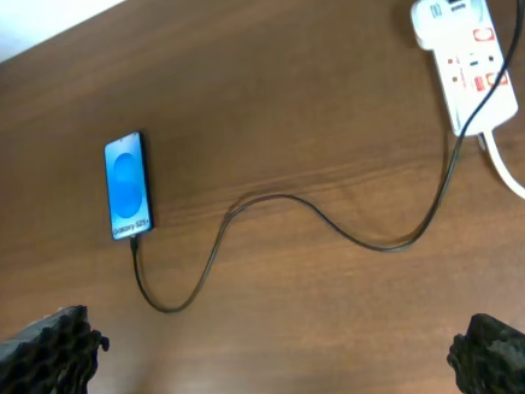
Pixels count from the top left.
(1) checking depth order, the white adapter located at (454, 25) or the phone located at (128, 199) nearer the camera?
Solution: It's the white adapter.
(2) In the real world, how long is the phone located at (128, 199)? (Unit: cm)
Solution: I'd guess 15.6 cm.
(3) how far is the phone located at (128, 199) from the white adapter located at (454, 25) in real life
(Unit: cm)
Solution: About 48.9 cm apart.
